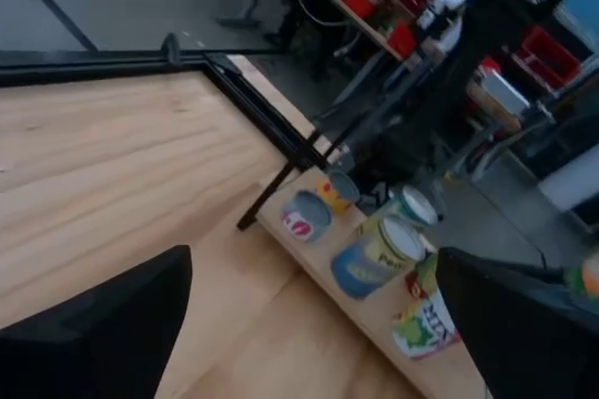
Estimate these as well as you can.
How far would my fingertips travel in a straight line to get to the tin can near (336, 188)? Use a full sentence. The tin can near (336, 188) lies roughly 44.1 cm from the fingertips.
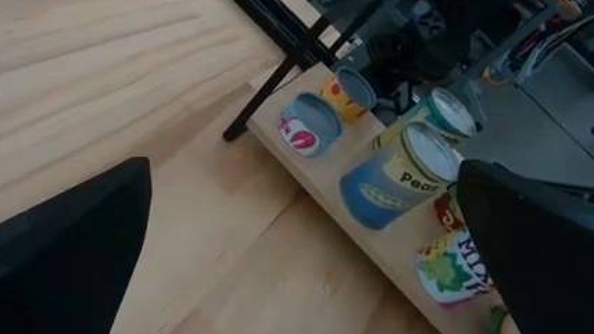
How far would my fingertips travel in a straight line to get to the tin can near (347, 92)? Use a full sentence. The tin can near (347, 92) lies roughly 44.2 cm from the fingertips.
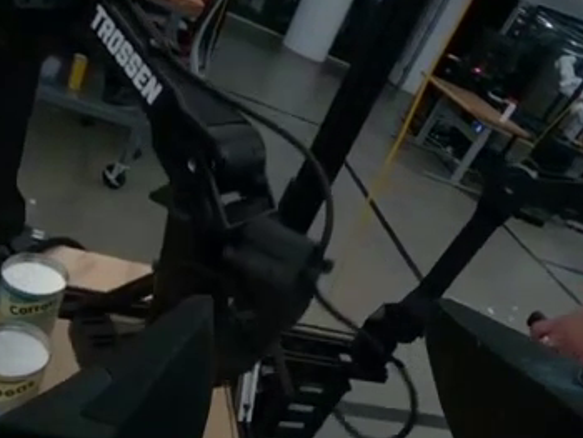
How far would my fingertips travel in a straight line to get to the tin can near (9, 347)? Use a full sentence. The tin can near (9, 347) lies roughly 45.0 cm from the fingertips.
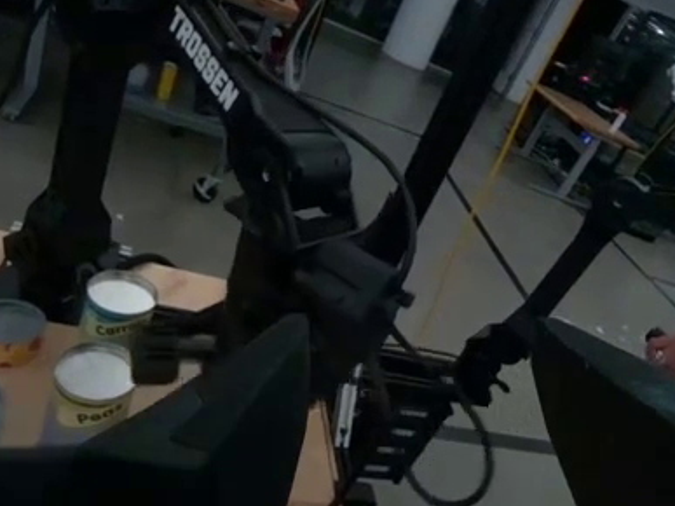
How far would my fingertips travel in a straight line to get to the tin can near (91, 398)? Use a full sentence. The tin can near (91, 398) lies roughly 43.1 cm from the fingertips.
